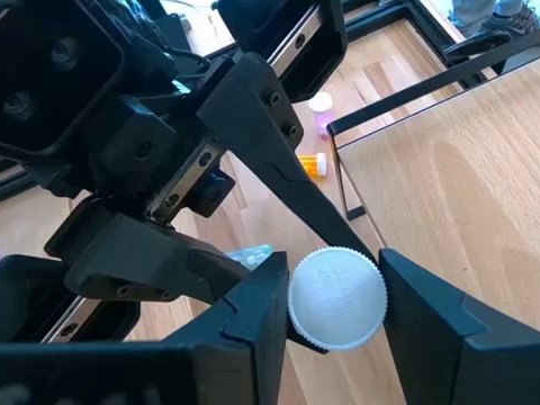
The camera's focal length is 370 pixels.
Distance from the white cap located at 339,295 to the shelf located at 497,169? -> 0.204 metres
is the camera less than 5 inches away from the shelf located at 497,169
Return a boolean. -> false
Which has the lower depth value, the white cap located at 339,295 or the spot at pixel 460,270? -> the white cap located at 339,295
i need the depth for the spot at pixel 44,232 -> 0.505 metres
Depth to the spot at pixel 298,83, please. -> 0.155 metres
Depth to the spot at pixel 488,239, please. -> 0.221 metres
